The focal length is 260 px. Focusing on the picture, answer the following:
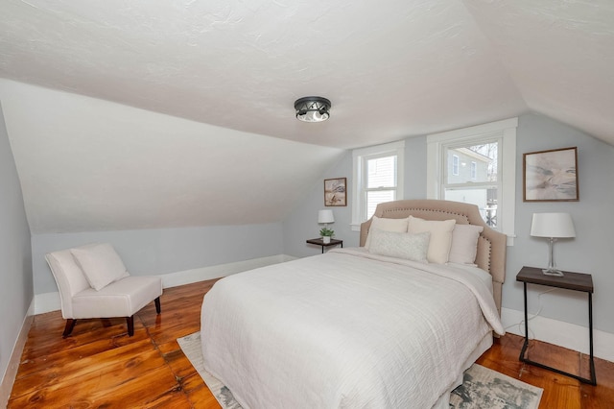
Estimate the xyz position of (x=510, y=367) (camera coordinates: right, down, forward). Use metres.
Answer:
(1.64, 1.31, 2.12)

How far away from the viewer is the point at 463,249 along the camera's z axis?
2662 mm

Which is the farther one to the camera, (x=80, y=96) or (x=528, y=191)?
(x=528, y=191)

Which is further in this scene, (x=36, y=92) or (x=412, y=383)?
(x=36, y=92)

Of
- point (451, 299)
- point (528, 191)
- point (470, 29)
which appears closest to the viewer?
point (470, 29)

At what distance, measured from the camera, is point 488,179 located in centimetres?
295

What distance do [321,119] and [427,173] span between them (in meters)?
1.79

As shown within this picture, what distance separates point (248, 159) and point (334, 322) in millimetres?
2602

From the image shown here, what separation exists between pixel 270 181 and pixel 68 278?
2.59 metres

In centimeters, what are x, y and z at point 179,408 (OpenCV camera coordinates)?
(-82, 131, 170)

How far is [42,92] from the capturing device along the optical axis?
1948mm

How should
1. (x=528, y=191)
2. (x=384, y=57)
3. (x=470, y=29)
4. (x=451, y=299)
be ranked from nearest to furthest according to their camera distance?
(x=470, y=29)
(x=384, y=57)
(x=451, y=299)
(x=528, y=191)

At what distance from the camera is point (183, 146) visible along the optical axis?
2891 mm

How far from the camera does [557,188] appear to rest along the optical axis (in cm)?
241

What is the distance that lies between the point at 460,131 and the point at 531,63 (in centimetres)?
174

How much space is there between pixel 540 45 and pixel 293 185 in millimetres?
3683

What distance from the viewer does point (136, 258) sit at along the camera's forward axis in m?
3.83

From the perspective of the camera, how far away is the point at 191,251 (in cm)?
434

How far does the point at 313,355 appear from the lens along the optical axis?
126cm

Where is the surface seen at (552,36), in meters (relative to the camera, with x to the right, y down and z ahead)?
(0.93, -0.64, 1.00)

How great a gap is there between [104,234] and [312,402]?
12.2 ft

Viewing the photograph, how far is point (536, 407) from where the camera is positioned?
169cm

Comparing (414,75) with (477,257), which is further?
(477,257)
